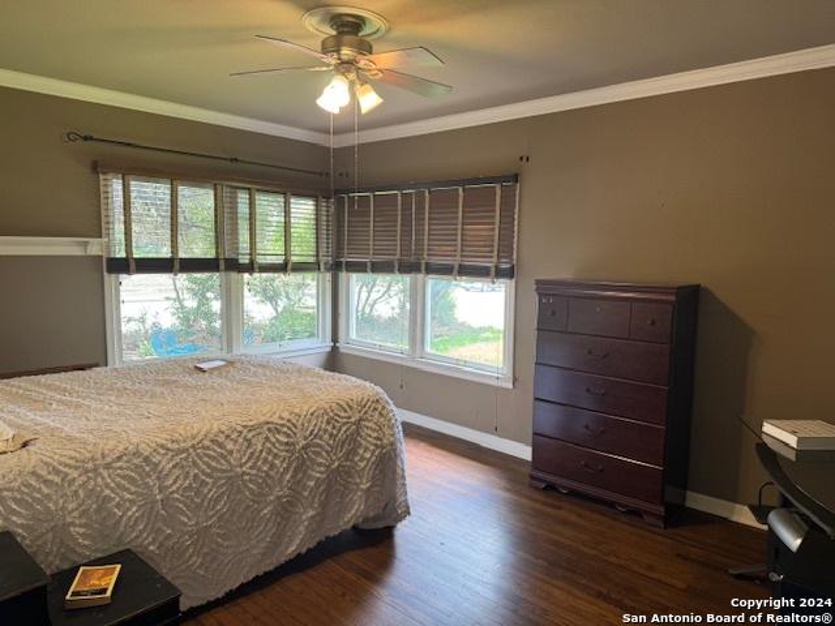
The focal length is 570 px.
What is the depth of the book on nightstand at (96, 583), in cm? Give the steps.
Endpoints: (65, 607), (120, 564)
Real span: about 20.0 cm
Apparent span = sqrt((120 - 65)^2 + (607 - 564)^2) = 70 px
Distance from the camera = focal length * real span / apparent span = 570 * 20.0 / 70 = 162.9 cm
